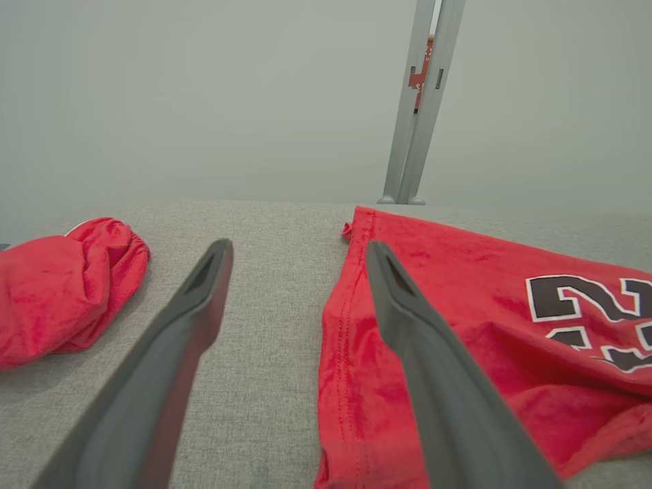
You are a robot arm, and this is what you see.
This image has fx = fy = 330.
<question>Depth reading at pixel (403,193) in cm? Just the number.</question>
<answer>75.0</answer>
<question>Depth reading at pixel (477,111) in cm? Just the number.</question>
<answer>65.8</answer>
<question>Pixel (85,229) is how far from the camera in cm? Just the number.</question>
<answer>28.3</answer>
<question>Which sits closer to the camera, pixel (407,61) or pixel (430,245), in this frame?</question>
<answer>pixel (430,245)</answer>
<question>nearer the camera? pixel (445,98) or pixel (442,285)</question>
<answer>pixel (442,285)</answer>
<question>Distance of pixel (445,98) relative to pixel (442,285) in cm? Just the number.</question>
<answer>50.3</answer>
